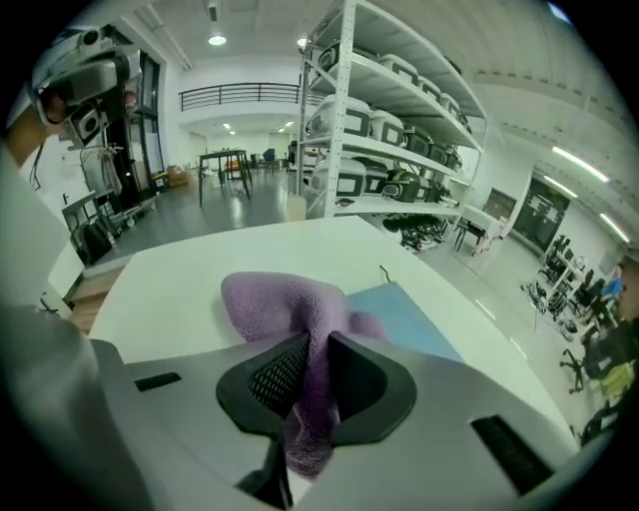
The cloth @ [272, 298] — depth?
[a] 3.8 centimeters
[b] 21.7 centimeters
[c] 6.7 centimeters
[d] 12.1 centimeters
[d] 12.1 centimeters
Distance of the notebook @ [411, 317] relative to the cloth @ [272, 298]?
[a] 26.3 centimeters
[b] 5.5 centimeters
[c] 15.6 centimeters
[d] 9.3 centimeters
[c] 15.6 centimeters
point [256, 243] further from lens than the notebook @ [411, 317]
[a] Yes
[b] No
[a] Yes
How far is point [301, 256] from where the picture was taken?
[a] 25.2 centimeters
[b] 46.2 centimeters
[a] 25.2 centimeters
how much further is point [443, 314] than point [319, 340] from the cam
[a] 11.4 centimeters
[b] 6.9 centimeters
[b] 6.9 centimeters
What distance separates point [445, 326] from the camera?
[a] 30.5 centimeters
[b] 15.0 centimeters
[b] 15.0 centimeters
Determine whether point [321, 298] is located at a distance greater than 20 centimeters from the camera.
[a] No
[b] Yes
[a] No
